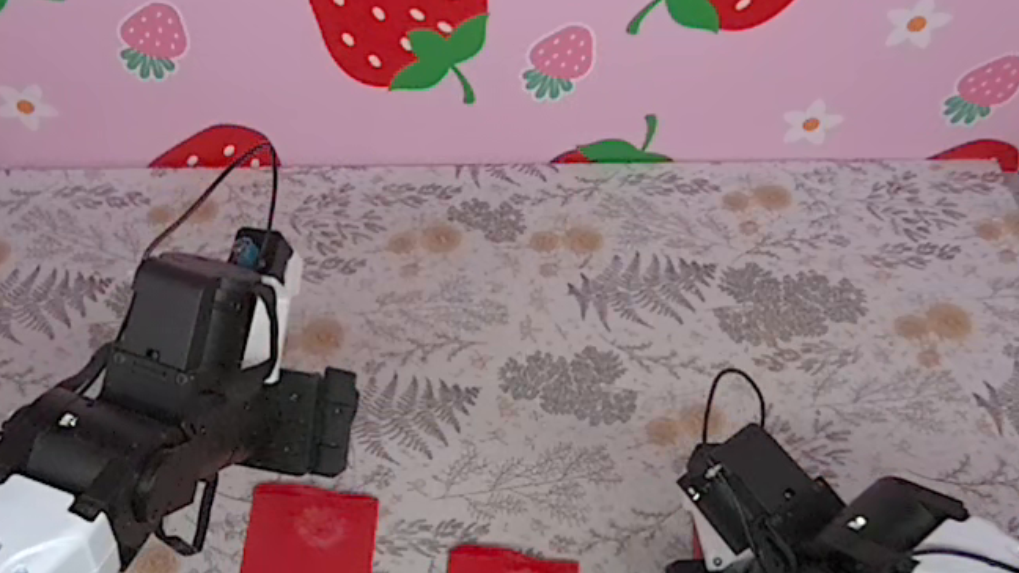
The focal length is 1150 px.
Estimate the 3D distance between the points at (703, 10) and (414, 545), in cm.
57.9
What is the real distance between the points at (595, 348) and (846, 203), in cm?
34.6
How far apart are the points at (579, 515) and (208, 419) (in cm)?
44.7
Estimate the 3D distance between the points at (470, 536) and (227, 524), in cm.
20.8
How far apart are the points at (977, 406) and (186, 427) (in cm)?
77.7
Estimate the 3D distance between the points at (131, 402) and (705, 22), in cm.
74.9
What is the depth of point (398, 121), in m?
1.219
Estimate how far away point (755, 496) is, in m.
0.677
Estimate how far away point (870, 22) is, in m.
1.132
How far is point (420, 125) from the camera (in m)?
1.216
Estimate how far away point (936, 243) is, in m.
1.192
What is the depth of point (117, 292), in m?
1.145
